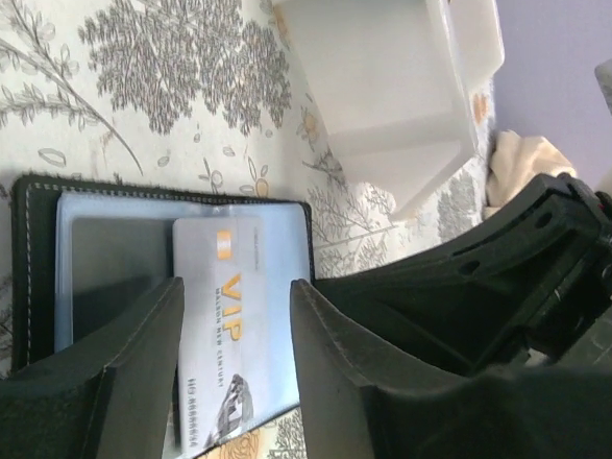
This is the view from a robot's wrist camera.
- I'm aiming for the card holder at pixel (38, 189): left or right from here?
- Left.
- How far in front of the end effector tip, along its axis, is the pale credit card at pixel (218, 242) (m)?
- 0.026 m.
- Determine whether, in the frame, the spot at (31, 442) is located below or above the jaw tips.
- Below.
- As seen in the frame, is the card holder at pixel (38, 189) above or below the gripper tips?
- Above.
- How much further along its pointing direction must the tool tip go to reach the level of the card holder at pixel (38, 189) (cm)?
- 0.6 cm.
